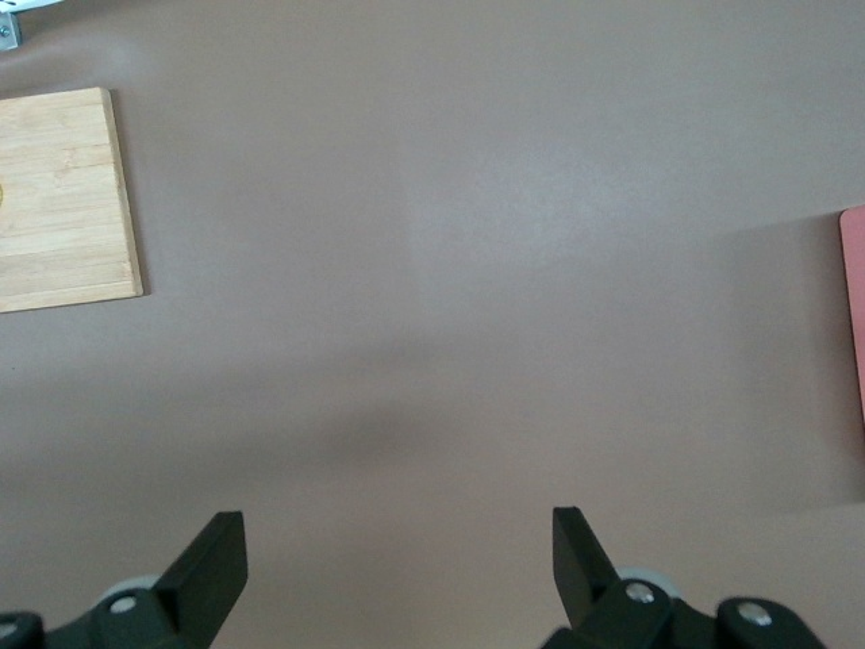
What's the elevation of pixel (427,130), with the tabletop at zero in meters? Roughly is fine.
approximately 0.00 meters
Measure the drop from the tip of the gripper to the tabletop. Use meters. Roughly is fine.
approximately 0.45 meters
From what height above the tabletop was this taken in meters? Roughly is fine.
approximately 0.60 meters
